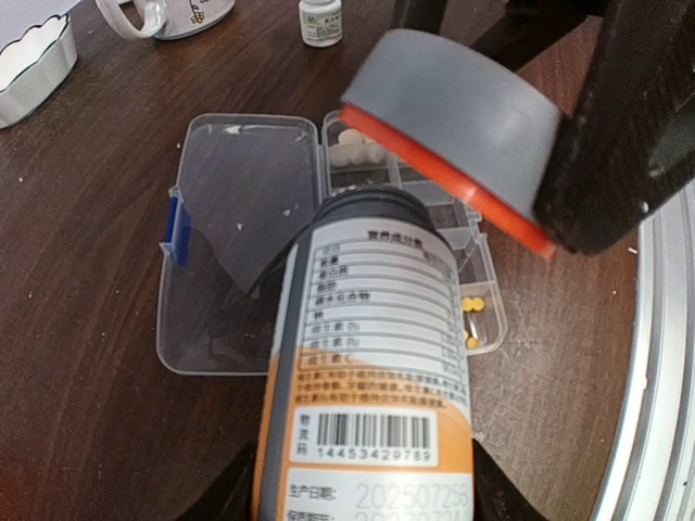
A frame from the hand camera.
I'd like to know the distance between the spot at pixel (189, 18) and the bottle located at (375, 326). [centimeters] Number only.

30.1

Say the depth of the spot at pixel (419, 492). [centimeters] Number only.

5.7

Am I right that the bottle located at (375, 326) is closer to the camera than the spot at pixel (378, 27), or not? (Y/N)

Y.

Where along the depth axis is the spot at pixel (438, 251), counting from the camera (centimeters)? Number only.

9.0

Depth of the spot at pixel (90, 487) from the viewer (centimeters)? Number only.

12.1

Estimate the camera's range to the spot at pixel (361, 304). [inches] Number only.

3.0

